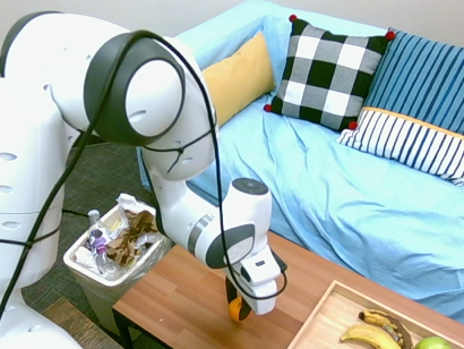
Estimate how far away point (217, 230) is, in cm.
77.7
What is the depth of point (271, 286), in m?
0.89
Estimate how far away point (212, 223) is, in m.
0.79
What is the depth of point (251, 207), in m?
0.80
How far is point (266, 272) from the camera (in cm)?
87.2
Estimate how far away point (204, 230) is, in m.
0.79
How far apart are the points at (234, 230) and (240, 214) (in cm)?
3.3
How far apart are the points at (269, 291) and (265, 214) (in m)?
0.16
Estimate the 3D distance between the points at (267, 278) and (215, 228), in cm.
16.5
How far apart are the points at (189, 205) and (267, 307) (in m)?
0.27
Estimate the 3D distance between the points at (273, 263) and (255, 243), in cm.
9.7
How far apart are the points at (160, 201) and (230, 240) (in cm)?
13.8
